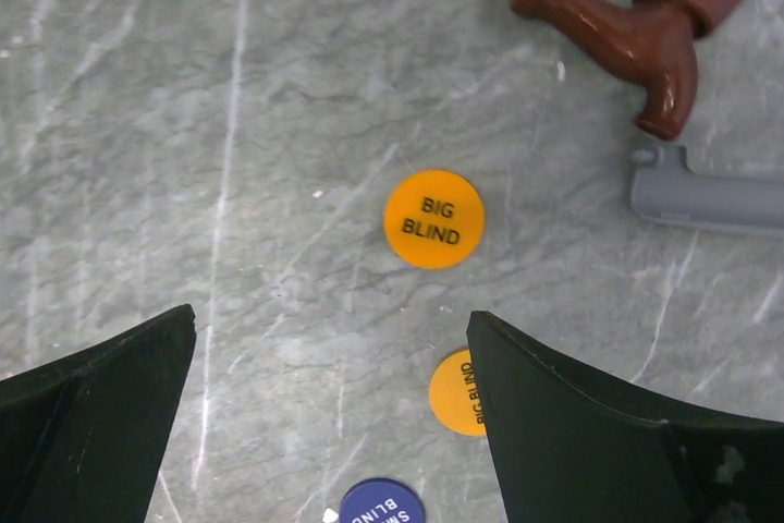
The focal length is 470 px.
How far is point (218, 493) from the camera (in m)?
0.273
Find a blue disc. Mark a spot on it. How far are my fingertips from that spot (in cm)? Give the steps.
Where the fingertips would meet: pixel (328, 318), depth ≈ 14.9 cm
Blue disc: pixel (379, 503), depth ≈ 26.1 cm
Forward = object depth - fingertip depth = 26.1 - 14.9 = 11.2 cm
Right of the fingertips ≈ 2.4 cm
Down from the fingertips ≈ 11.7 cm
Total distance = √(forward² + right² + down²) = √(11.2² + 2.4² + 11.7²) = 16.4 cm
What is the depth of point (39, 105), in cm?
24.6
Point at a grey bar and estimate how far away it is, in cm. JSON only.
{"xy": [715, 202], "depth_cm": 22.1}
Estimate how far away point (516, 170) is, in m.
0.229
